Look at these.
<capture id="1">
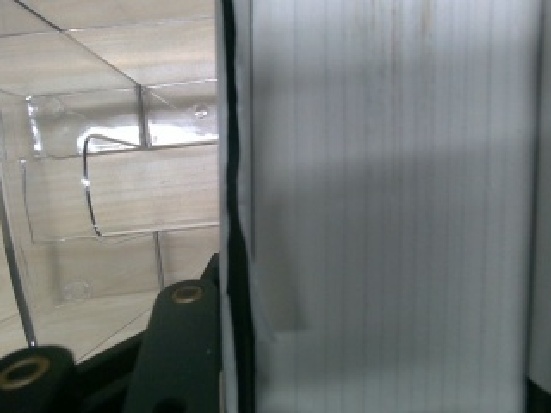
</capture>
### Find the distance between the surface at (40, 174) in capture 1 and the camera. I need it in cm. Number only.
26.0

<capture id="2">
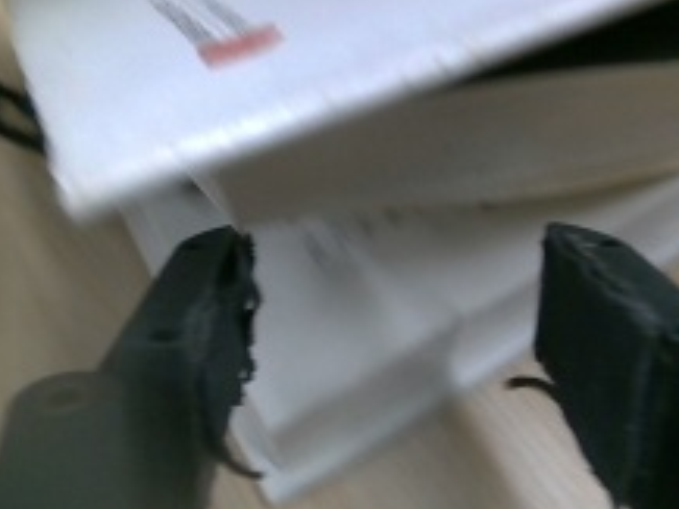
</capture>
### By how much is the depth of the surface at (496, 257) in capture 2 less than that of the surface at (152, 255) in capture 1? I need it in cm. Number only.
11.1

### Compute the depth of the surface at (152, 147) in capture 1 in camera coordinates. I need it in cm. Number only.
25.6

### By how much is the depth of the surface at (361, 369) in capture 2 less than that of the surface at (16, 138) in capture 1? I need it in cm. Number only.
12.9

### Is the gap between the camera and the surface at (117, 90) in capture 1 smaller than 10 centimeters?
no

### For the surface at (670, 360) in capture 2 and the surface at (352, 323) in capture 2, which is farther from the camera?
surface at (352, 323) in capture 2

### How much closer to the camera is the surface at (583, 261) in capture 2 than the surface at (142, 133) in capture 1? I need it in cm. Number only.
16.9

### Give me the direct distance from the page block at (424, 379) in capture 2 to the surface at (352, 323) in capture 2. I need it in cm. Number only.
1.8

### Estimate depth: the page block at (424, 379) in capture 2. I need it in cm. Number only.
13.4

